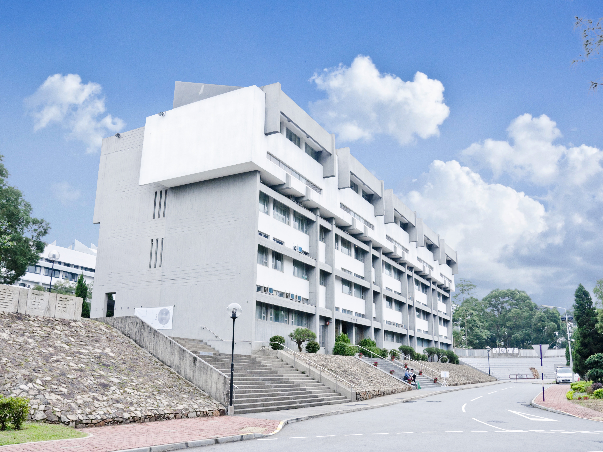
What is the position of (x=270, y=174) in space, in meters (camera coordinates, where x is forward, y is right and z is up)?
(34.87, -2.21, 3.66)

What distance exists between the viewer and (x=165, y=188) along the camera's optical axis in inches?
1504

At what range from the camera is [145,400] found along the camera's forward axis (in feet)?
55.7

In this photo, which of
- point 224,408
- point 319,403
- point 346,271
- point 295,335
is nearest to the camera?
point 224,408

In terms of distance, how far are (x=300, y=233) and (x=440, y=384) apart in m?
19.8

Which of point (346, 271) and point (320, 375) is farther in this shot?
point (346, 271)

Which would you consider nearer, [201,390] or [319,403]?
[201,390]

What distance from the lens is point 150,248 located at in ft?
123

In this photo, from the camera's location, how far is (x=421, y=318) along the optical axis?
69.6 m

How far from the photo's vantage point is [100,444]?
11248mm

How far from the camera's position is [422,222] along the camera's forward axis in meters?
68.9

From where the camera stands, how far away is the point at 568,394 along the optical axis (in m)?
28.8

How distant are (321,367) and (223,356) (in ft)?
24.1

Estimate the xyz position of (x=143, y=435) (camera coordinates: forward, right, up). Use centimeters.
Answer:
(1304, -420, -559)

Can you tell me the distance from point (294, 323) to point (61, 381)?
950 inches

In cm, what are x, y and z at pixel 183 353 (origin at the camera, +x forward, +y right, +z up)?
(2105, -505, -548)

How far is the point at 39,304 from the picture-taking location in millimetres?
20336

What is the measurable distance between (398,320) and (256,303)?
3066 cm

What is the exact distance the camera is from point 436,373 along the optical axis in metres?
50.6

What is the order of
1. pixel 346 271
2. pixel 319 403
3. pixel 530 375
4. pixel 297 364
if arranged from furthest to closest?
pixel 530 375 → pixel 346 271 → pixel 297 364 → pixel 319 403

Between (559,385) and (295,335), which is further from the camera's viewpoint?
(559,385)

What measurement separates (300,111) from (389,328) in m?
28.1

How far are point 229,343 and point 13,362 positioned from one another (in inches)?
681
